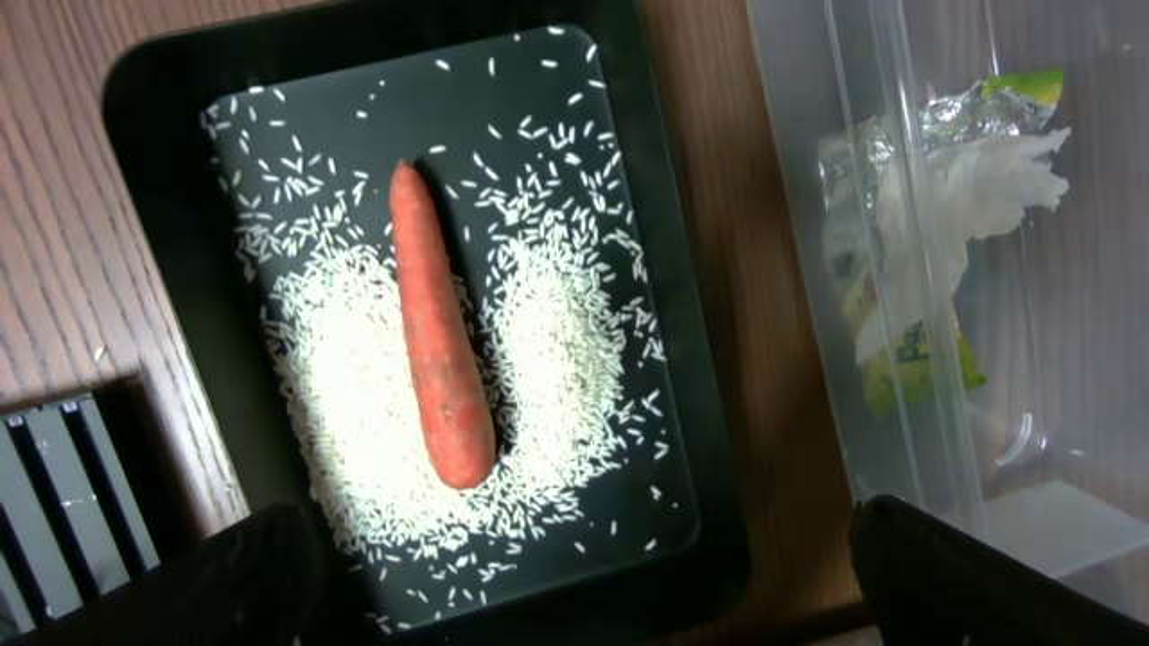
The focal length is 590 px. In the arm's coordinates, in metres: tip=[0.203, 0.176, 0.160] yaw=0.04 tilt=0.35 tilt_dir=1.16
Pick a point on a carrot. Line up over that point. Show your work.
Carrot: pixel (444, 370)
Where the gripper would land: (515, 346)
Error right in the picture ≈ -0.030 m
Error up in the picture ≈ -0.007 m
Picture right, in the arm's axes = (cos(yaw), sin(yaw)) = (cos(0.04), sin(0.04)) = (0.999, 0.040)
Picture up, in the arm's axes = (-sin(yaw), cos(yaw)) = (-0.040, 0.999)
Move = error right * picture right + error up * picture up = -0.030 * (0.999, 0.040) + (-0.007) * (-0.040, 0.999) = (-0.030, -0.008) m
Goal = tip + move = (0.203, 0.176) + (-0.030, -0.008) = (0.173, 0.168) m
Length of the move = sqrt((-0.030)^2 + (-0.008)^2) = 0.031 m
Lined up already (within 0.02 m)? 0.031 >= 0.02, so no
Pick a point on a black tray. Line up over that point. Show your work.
Black tray: pixel (182, 70)
Where the gripper would land: (515, 346)
Error right in the picture ≈ -0.122 m
Error up in the picture ≈ 0.107 m
Picture right, in the arm's axes = (cos(yaw), sin(yaw)) = (cos(0.04), sin(0.04)) = (0.999, 0.040)
Picture up, in the arm's axes = (-sin(yaw), cos(yaw)) = (-0.040, 0.999)
Move = error right * picture right + error up * picture up = -0.122 * (0.999, 0.040) + 0.107 * (-0.040, 0.999) = (-0.126, 0.102) m
Goal = tip + move = (0.203, 0.176) + (-0.126, 0.102) = (0.077, 0.278) m
Length of the move = sqrt((-0.126)^2 + 0.102^2) = 0.162 m
Lined up already (within 0.02 m)? 0.162 >= 0.02, so no
